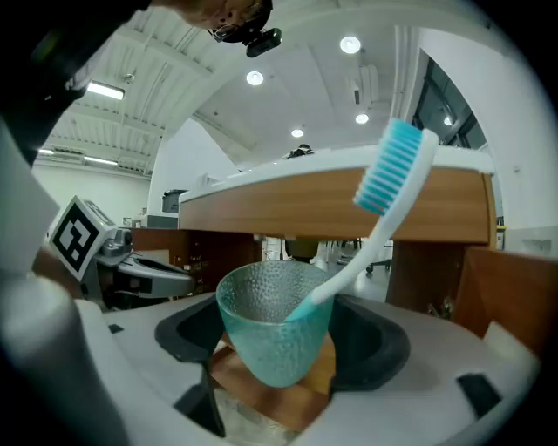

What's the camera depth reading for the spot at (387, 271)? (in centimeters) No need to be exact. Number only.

112

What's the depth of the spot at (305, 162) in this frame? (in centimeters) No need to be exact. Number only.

14

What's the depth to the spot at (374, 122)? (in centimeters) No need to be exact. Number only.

381

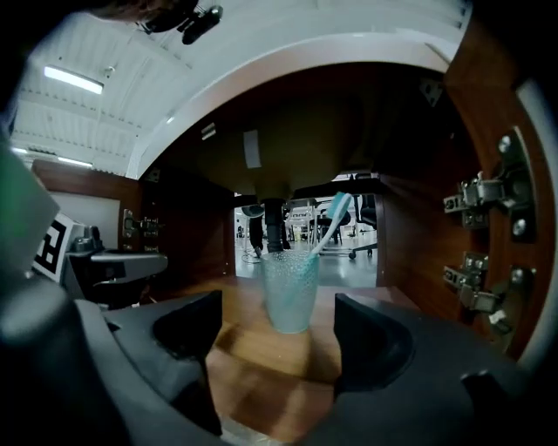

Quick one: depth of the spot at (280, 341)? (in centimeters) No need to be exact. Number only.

13

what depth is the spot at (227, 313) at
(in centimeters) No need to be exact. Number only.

19

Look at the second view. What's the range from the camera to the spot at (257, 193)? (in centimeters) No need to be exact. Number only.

27

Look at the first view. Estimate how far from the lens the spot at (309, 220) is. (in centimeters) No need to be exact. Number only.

14

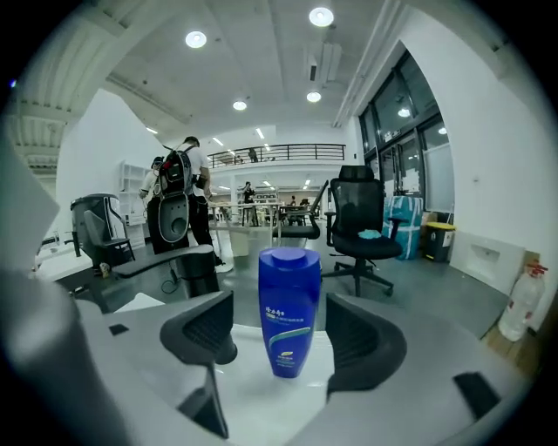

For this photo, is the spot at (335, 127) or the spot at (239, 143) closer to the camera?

spot at (335, 127)

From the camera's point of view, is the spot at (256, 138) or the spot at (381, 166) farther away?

spot at (256, 138)

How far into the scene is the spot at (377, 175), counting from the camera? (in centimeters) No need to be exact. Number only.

334

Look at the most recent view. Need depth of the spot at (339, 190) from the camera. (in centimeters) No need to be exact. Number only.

119

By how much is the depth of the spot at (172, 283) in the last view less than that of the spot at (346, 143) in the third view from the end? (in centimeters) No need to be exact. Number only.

419

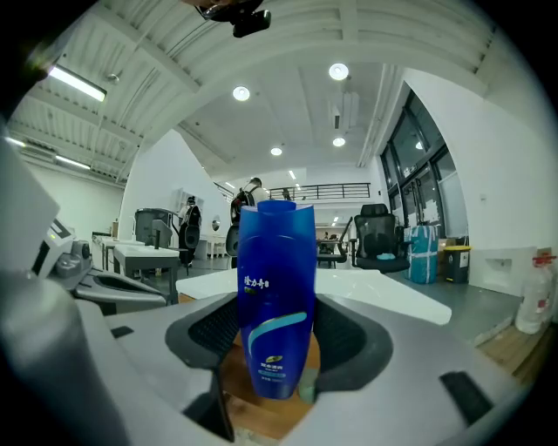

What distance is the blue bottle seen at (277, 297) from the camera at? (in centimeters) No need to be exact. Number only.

7

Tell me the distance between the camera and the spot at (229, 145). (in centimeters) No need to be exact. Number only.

571

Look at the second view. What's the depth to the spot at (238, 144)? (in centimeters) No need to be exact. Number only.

19

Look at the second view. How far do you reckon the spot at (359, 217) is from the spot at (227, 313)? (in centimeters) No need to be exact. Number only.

133

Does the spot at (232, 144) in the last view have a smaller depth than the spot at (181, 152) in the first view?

no

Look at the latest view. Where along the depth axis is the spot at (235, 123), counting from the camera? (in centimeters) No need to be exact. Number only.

445

